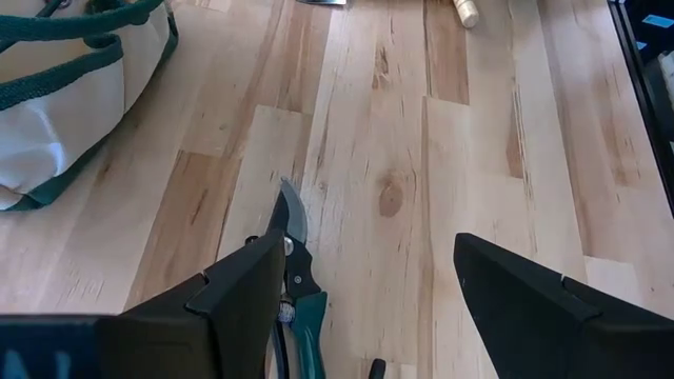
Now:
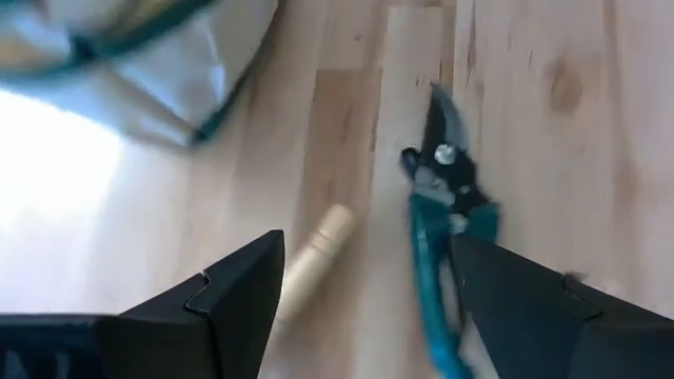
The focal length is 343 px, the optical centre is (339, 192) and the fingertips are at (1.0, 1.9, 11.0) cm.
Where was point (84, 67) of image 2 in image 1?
out of view
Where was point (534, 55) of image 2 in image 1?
[370, 164]
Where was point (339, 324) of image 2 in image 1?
out of view
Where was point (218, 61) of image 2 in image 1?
[55, 139]
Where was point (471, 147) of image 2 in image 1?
[309, 241]
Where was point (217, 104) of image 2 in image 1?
[54, 176]
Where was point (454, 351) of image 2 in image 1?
out of view
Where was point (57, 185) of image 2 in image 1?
out of view
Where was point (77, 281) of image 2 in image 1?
out of view
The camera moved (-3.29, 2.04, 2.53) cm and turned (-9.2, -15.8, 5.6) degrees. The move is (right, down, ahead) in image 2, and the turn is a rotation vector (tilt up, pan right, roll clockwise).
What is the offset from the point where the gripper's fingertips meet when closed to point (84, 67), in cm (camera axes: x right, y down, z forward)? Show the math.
In image 1: out of view, so can't triangulate
Depth: about 14.4 cm
Right of the camera: about -10.9 cm
Down from the camera: about -5.3 cm
Offset = (right, down, depth) - fingertips = (-10.9, -5.3, 14.4) - (1.0, 1.9, 11.0) = (-11.9, -7.2, 3.4) cm
Between the fingers? no
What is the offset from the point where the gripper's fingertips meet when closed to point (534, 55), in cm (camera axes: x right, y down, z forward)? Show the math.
In image 1: (370, 164)
Lens distortion: small
Corrected for the turn = (370, 164) rotated by (9.2, 15.8, -5.6) degrees = (467, 95)
Disparity in x = 467 - 534 = -67 px
Pixels from centre = 467 - 339 = 128 px
Depth = (focal length * move right - pixels from centre * move ahead) / disparity = (343 * (-3.29) - 128 * 2.53) / (-67) = (-1128.47 - 323.84) / (-67) = -1452.31 / (-67) = 21.7 cm
Right of the camera: about 12.6 cm
Down from the camera: about -8.8 cm
Offset = (right, down, depth) - fingertips = (12.6, -8.8, 21.7) - (1.0, 1.9, 11.0) = (11.6, -10.7, 10.7) cm
Between the fingers? no
